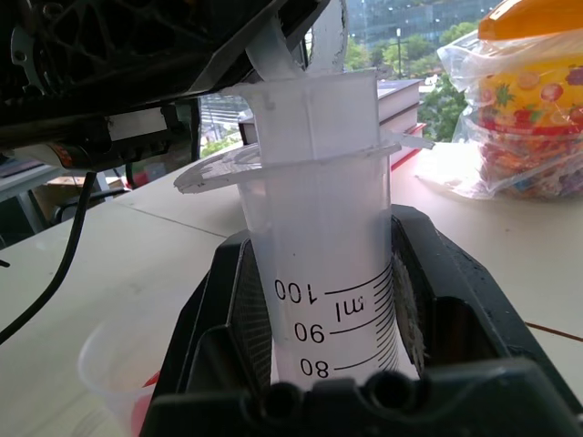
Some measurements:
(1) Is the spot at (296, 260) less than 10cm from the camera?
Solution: Yes
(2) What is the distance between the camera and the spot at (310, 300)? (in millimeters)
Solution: It's about 79mm away.
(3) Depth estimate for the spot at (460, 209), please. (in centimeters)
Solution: About 43.7cm from the camera.
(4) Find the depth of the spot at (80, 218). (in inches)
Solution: I'd say 6.4in.
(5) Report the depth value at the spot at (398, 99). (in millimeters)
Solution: Maybe 543mm.
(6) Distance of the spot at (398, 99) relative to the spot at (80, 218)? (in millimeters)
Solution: Close to 496mm.
